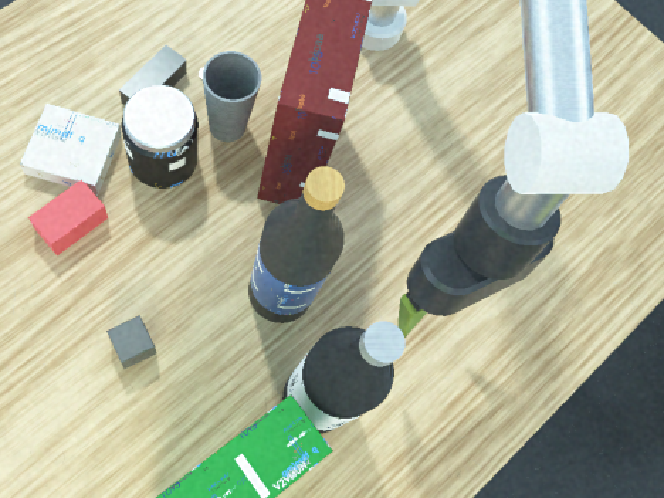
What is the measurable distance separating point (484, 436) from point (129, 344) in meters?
0.405

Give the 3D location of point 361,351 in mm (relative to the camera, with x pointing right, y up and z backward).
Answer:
(20, -75, -530)

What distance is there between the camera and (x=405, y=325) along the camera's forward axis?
696 millimetres

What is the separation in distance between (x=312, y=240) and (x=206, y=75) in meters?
0.288

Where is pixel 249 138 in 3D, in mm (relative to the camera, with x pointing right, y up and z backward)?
(-105, 139, -892)

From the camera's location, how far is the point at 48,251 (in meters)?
0.797

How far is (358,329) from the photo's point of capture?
2.057 feet

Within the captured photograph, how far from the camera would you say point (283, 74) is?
932 millimetres

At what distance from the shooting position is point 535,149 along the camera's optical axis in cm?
50.0

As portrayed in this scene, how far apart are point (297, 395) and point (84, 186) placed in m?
0.340

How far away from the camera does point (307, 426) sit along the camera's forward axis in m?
0.600

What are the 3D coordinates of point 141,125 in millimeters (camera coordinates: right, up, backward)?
(-206, 133, -754)

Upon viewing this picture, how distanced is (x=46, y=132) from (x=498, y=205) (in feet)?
1.756

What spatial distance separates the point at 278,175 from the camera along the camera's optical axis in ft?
2.611

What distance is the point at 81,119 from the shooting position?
82.9 cm

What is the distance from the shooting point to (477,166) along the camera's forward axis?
0.937 meters
